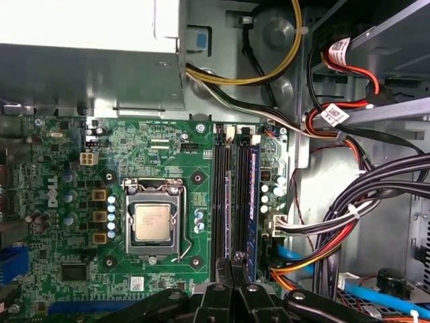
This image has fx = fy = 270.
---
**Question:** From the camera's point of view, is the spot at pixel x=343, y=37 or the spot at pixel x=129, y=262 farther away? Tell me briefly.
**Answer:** The spot at pixel x=129, y=262.

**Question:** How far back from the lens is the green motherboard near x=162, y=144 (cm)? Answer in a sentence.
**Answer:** I'd estimate 22.7 cm.

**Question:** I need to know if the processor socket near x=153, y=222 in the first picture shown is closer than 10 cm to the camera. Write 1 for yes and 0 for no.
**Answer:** 0

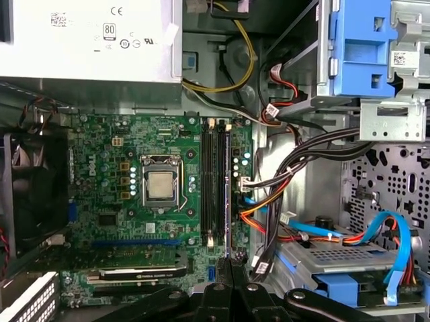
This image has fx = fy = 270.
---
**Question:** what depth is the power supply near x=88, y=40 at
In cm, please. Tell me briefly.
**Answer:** Somewhere near 18.6 cm.

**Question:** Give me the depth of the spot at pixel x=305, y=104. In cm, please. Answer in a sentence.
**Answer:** The depth is 22.9 cm.

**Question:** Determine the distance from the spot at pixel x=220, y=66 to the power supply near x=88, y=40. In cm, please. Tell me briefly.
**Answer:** Roughly 19.3 cm.

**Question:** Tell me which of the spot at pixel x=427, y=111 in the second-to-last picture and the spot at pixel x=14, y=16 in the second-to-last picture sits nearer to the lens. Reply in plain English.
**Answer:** The spot at pixel x=14, y=16 in the second-to-last picture, by the look of it.

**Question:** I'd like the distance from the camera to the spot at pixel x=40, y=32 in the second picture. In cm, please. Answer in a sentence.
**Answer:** I'd say 18.2 cm.

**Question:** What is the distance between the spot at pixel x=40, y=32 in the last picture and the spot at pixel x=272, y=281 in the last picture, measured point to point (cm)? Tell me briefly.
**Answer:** About 32.5 cm apart.

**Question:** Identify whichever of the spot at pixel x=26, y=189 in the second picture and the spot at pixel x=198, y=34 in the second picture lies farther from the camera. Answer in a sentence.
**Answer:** It would be the spot at pixel x=198, y=34 in the second picture.

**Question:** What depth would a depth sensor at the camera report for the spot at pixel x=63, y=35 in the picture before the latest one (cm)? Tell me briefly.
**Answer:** 8.3 cm.

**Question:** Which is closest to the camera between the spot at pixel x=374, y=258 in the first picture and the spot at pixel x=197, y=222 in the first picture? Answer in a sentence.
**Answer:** That would be the spot at pixel x=197, y=222 in the first picture.

